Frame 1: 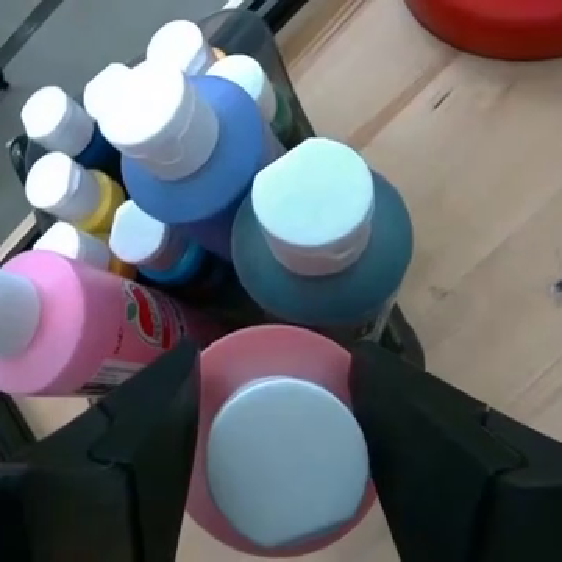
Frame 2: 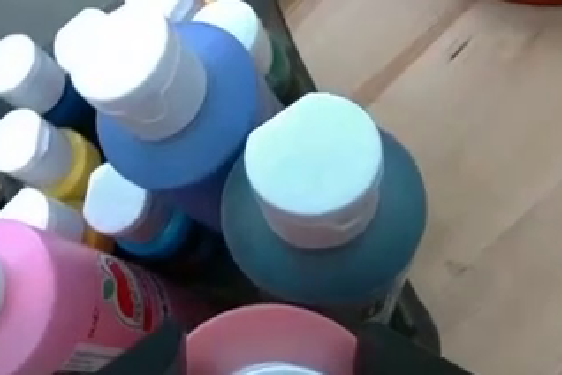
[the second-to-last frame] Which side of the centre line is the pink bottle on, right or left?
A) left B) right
A)

